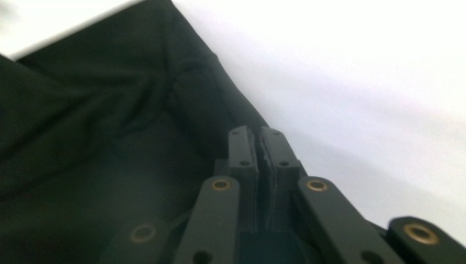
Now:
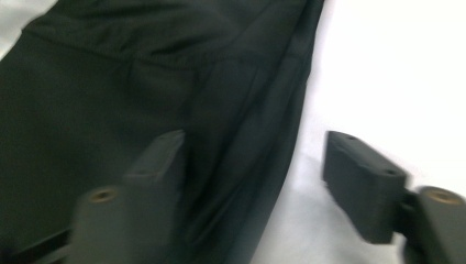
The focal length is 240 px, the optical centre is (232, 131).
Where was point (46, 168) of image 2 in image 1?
out of view
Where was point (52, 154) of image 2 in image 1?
out of view
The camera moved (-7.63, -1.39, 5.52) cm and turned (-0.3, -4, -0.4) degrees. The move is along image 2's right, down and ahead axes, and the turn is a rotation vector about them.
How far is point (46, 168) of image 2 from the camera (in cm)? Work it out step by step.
In image 1: out of view, so can't triangulate
Depth ≈ 15.9 cm
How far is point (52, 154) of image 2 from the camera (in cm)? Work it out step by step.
In image 1: out of view, so can't triangulate
Depth ≈ 16.3 cm
